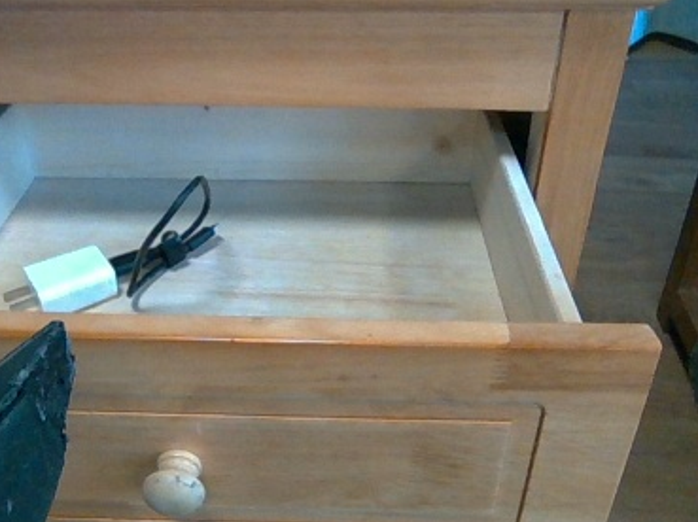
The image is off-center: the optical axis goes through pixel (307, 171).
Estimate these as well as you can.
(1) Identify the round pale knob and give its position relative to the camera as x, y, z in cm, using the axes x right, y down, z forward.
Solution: (-5.2, 12.7, 29.7)
